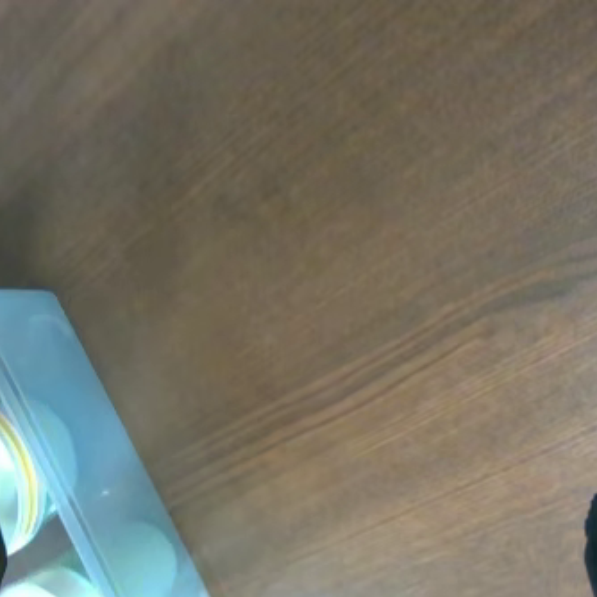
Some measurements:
the container located at (x=6, y=374) fingertip range: 30.9 cm
